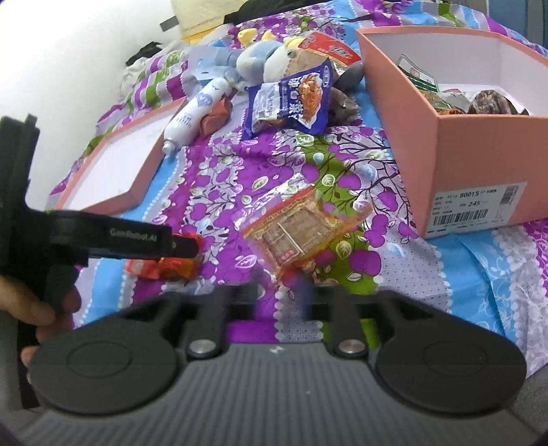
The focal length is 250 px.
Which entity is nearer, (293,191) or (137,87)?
(293,191)

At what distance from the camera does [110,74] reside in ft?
4.483

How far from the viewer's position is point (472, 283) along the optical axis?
5.93 inches

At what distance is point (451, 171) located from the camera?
136mm

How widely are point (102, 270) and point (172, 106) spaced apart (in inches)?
18.14

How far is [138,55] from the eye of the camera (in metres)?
1.538

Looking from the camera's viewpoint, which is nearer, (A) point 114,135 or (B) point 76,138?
(A) point 114,135

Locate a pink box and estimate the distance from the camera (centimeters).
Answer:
(472,154), 12.3 centimeters

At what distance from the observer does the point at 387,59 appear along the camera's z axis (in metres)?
0.190

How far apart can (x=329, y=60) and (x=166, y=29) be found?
2134 millimetres

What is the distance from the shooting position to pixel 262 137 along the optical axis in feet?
1.254

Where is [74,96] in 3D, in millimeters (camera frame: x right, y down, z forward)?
(-1250, -710, 1062)

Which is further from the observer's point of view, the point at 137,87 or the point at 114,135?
the point at 137,87

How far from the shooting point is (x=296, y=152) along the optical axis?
0.293m

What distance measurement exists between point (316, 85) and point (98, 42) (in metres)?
1.921

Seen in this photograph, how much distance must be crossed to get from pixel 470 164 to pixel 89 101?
184.7cm

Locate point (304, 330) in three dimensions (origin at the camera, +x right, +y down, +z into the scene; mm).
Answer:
(21, 91, 181)

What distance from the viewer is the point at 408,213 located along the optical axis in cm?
21.3
